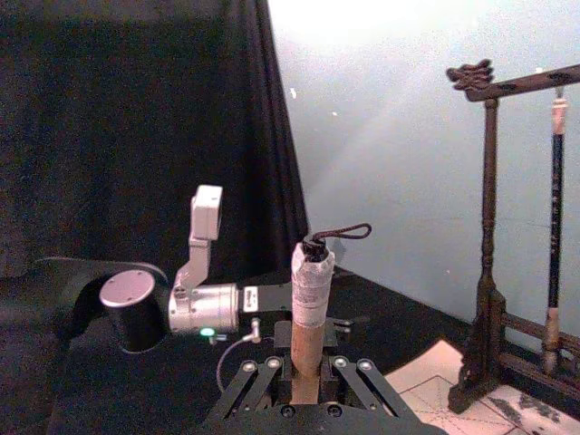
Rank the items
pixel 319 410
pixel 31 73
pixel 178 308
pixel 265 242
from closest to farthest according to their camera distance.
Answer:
pixel 319 410
pixel 178 308
pixel 31 73
pixel 265 242

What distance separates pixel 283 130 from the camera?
3.257ft

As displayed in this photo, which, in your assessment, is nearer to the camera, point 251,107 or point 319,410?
point 319,410

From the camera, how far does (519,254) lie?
1.565 ft

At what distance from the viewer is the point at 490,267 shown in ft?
1.241

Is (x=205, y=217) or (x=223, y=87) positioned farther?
(x=223, y=87)

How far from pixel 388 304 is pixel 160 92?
0.706 m

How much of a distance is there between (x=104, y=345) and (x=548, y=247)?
71.0cm

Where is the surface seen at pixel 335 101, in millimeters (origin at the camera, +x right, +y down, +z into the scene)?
(106, -256, 788)

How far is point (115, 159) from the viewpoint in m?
0.819

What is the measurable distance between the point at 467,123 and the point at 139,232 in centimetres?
72.6

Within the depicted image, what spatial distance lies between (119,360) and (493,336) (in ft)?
1.798

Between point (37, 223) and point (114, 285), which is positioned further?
point (37, 223)

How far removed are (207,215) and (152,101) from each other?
642mm

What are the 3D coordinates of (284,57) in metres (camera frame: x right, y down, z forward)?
(-0.010, -0.430, 0.953)

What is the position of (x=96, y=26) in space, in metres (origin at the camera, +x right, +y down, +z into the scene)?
(-0.425, -0.425, 0.784)

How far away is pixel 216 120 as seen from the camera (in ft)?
3.059

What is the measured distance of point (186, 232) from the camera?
91.3 cm

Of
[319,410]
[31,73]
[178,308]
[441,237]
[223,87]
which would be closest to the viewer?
[319,410]

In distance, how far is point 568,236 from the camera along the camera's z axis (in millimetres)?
420

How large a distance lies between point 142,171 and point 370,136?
532 millimetres

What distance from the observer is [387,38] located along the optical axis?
2.016 feet

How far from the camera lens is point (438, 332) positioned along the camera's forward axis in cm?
55.9
